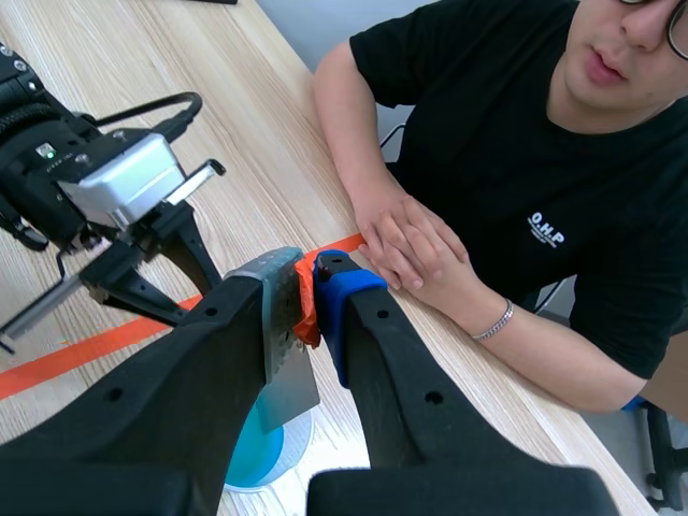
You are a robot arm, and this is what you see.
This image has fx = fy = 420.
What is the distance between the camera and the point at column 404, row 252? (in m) 0.491 m
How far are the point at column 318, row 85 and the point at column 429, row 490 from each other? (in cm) 66.4 cm
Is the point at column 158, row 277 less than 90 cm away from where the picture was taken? yes
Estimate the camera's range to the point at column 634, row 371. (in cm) 53.0 cm
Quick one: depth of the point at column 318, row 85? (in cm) 64.1 cm
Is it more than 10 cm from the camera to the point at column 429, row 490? no
